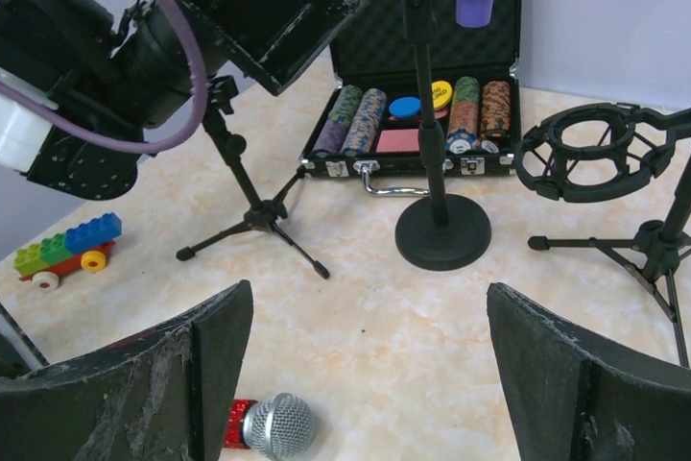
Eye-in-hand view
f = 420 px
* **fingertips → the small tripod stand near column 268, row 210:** 39 centimetres
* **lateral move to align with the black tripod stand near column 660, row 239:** right by 24 centimetres
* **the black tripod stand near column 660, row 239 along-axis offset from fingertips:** 14 centimetres
